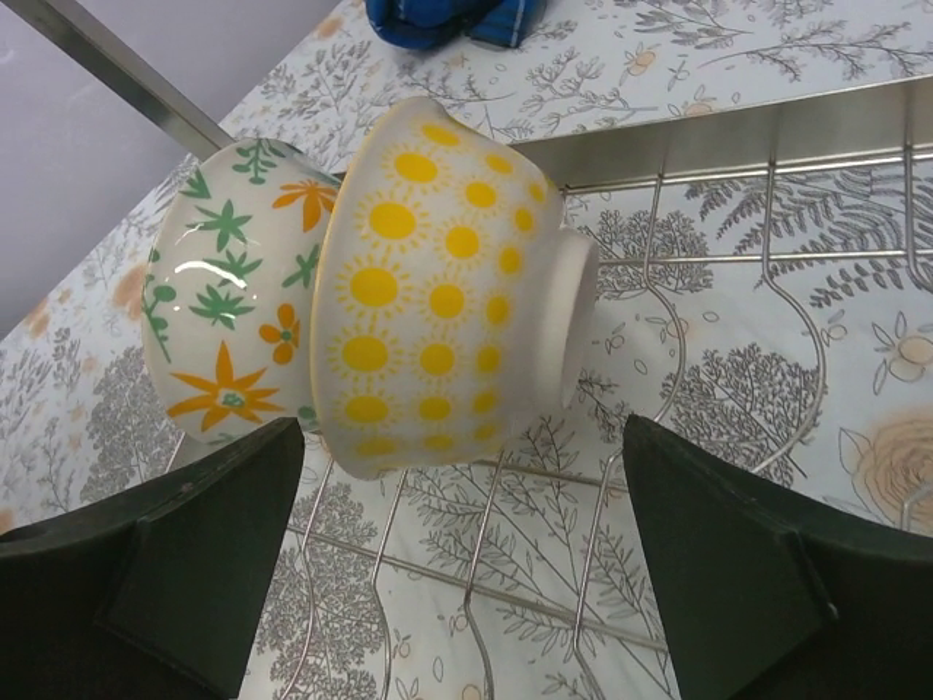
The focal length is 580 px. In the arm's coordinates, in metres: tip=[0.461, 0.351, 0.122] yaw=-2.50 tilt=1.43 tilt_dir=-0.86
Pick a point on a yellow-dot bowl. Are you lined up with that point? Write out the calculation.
Yellow-dot bowl: at (455, 290)
Spot straight below the gripper: (461, 430)
Gap right in the image ~ 0.013 m
Gap up in the image ~ 0.022 m
Image right, in the arm's axes = (cos(yaw), sin(yaw)) = (cos(-2.50), sin(-2.50)) = (-0.801, -0.598)
Image up, in the arm's axes = (-sin(yaw), cos(yaw)) = (0.598, -0.801)
Move = gap right * image right + gap up * image up = 0.013 * (-0.801, -0.598) + 0.022 * (0.598, -0.801) = (0.003, -0.025) m
Goal = tip + move = (0.461, 0.351) + (0.003, -0.025) = (0.464, 0.326) m
Length of the move = sqrt(0.003**2 + (-0.025)**2) = 0.025 m
Lined up (within 0.02 m)? 0.025 >= 0.02, so no
